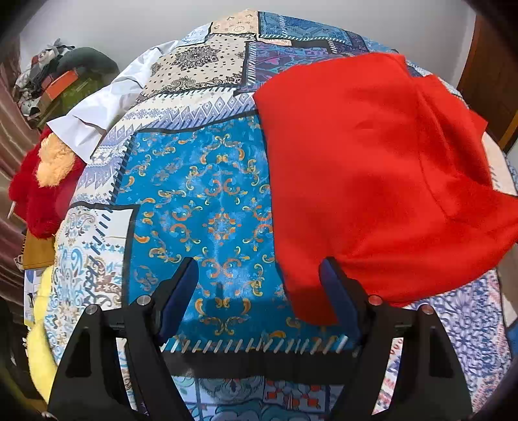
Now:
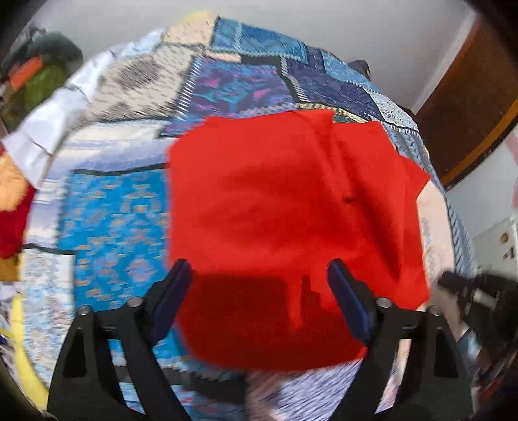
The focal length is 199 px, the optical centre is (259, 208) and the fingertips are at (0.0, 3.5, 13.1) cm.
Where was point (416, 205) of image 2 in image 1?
[483, 148]
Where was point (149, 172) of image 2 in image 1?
[230, 122]
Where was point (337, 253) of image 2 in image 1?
[443, 174]
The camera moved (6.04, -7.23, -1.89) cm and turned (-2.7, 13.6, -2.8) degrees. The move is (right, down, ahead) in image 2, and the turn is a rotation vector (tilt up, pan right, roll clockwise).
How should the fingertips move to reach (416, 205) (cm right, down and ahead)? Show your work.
In image 1: (483, 148)
Lens distortion: too large to triangulate
Estimated depth ~ 18.8 cm
Right of the camera ~ 19.3 cm
Down from the camera ~ -0.5 cm
Offset = (right, down, depth) - fingertips = (19.3, -0.5, 18.8) - (0.0, 3.5, 13.1) = (19.3, -4.0, 5.7) cm
Would closing now pinch that exact spot? no
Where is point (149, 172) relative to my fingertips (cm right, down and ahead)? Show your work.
In image 1: (230, 122)
Lens distortion: large, but it has little effect on this depth
Corrected for the turn = (230, 122) rotated by (2.7, -13.6, 2.8) degrees = (183, 102)
Shift in y = 102 - 172 = -70 px
Pixels from centre = 102 - 208 = -106 px
Depth = (focal length * move down - pixels from centre * move ahead) / shift = (199 * (-7.23) - (-106) * (-1.89)) / (-70) = (-1438.77 - 200.34) / (-70) = -1639.11 / (-70) = 23.4 cm
Right of the camera ~ -14.6 cm
Down from the camera ~ -4.9 cm
Offset = (right, down, depth) - fingertips = (-14.6, -4.9, 23.4) - (0.0, 3.5, 13.1) = (-14.6, -8.4, 10.3) cm
Would closing now pinch that exact spot? no
